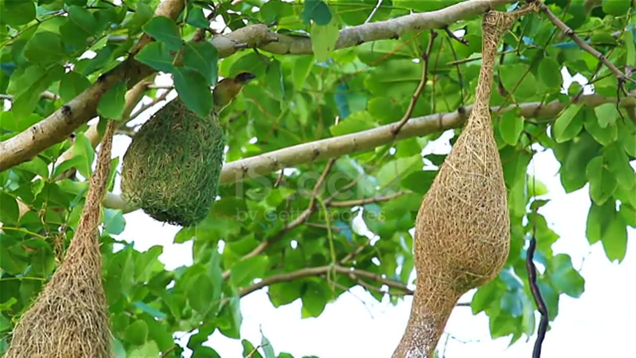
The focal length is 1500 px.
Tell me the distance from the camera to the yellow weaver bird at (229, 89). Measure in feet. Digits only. 7.9
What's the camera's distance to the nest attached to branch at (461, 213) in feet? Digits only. 7.6
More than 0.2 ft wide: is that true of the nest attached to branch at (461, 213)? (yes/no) yes
